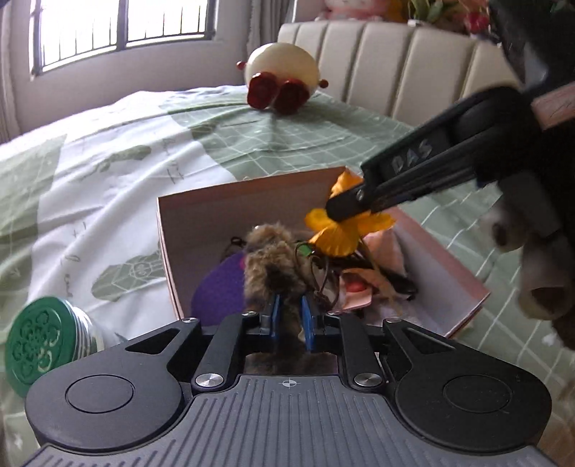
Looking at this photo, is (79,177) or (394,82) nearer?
(79,177)

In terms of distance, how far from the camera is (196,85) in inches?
65.40

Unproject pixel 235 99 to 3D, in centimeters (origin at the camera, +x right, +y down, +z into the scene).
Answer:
(-17.1, -43.9, 76.6)

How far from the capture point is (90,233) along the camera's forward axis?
0.240 meters

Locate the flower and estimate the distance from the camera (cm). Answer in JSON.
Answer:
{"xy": [338, 234], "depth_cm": 18.4}

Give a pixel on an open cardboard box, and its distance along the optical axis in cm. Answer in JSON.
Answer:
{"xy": [201, 212], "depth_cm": 21.9}

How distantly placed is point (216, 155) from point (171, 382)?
0.416 meters

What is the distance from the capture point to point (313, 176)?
0.853 ft

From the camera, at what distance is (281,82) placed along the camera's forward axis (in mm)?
623

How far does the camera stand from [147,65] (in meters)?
1.392

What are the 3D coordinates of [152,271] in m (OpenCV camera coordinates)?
(-0.125, 0.032, 0.222)

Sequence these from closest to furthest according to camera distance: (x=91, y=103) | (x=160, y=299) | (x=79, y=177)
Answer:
(x=160, y=299) < (x=79, y=177) < (x=91, y=103)

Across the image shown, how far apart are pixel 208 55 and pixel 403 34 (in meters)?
1.566

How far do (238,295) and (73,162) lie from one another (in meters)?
0.497

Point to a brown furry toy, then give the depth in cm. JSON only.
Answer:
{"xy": [273, 262], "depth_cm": 15.3}

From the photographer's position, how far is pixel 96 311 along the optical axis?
18.1 centimetres

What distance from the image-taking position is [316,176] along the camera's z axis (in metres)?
0.261

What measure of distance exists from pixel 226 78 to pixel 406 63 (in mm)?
1587

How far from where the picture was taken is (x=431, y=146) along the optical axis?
8.8 centimetres

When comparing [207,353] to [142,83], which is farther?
[142,83]

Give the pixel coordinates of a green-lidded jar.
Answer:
(39, 341)
